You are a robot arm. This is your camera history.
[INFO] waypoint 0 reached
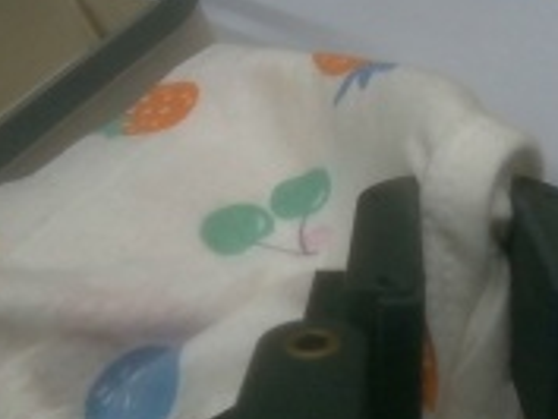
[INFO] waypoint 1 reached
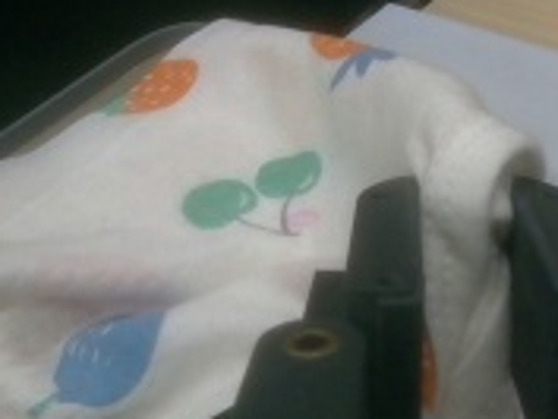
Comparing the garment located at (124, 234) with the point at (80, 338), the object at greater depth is the garment located at (124, 234).
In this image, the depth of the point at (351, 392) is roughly six centimetres.
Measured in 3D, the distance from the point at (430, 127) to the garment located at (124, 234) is seven centimetres.
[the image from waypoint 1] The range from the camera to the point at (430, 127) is eleven centimetres.
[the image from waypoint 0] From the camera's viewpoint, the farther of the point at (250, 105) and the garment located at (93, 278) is the point at (250, 105).
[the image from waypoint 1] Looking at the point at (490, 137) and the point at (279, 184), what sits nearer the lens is the point at (490, 137).
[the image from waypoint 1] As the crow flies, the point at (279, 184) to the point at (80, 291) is four centimetres.
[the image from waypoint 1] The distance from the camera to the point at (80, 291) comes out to thirteen centimetres.
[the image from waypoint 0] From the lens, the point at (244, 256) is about twelve centimetres away.
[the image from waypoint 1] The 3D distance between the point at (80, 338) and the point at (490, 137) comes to seven centimetres.
